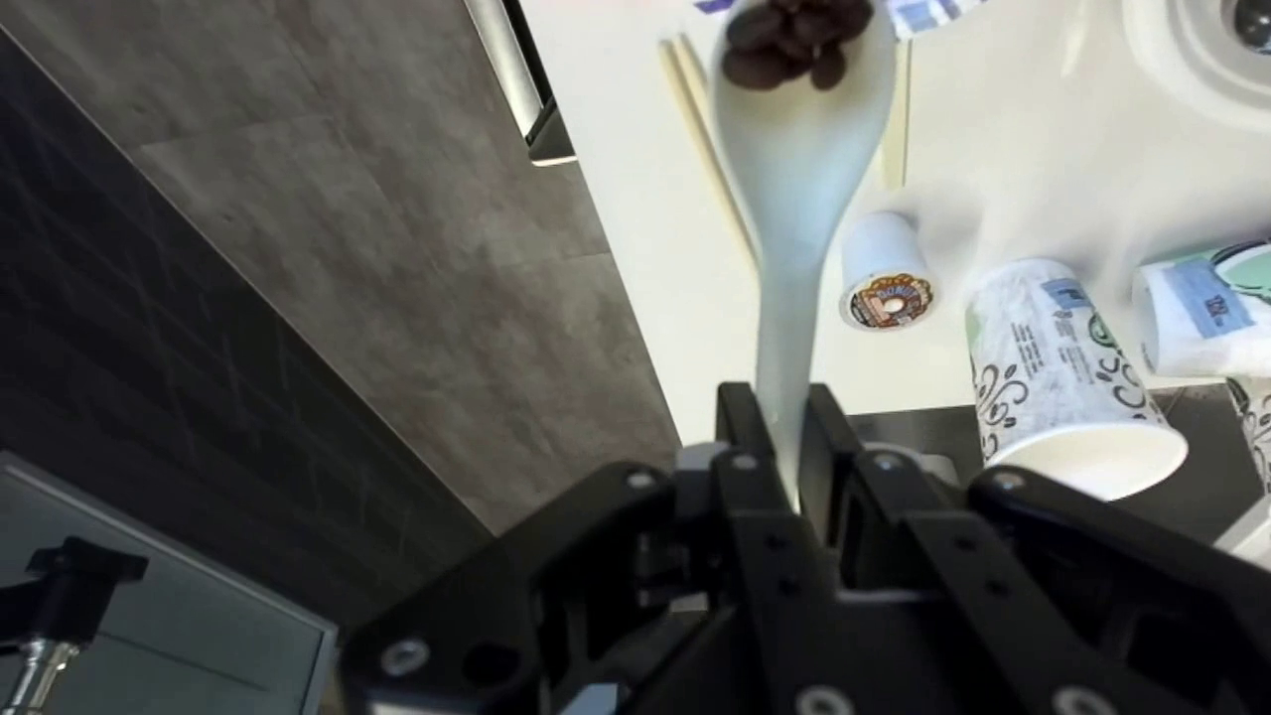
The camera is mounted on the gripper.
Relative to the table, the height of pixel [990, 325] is 34 millimeters.
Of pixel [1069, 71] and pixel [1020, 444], pixel [1069, 71] is lower.
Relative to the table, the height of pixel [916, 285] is 46 millimeters.
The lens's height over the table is 282 millimeters.
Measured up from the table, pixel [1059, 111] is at 0 millimeters.
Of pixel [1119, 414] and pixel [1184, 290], pixel [1119, 414] is higher.
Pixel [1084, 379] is 85 millimeters above the table.
